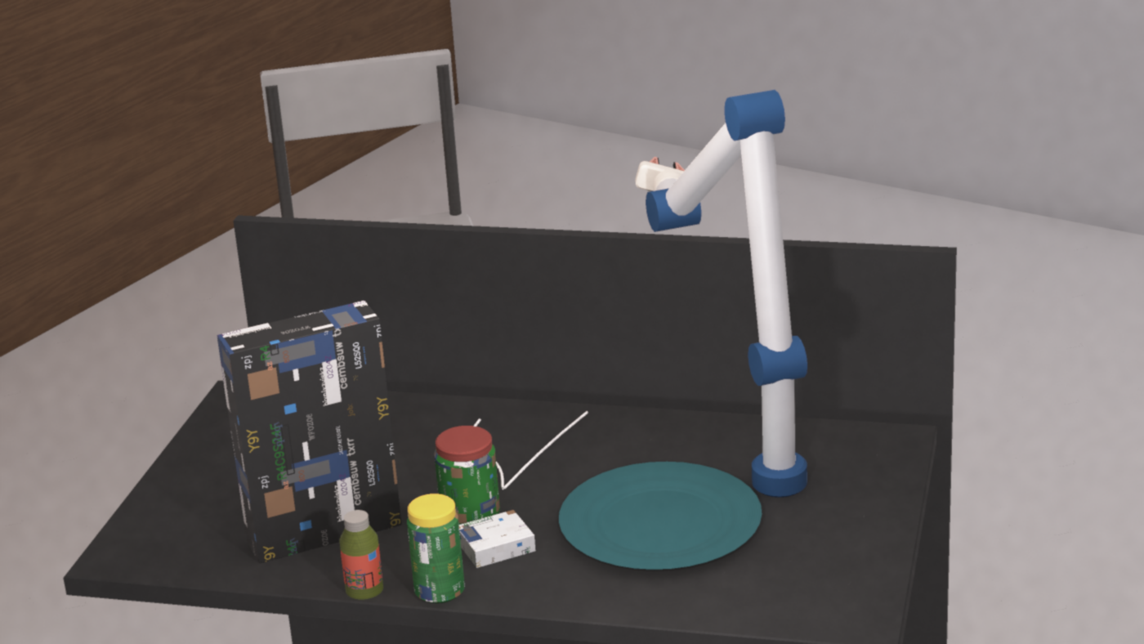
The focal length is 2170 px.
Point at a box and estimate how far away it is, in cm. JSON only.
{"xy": [310, 427], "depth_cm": 273.6}
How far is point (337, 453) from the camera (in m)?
2.767
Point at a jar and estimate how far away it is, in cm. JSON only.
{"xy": [435, 548], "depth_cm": 263.9}
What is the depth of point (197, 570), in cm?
278.1
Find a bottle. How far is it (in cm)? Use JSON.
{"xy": [360, 556], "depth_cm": 267.1}
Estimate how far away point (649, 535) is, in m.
2.785
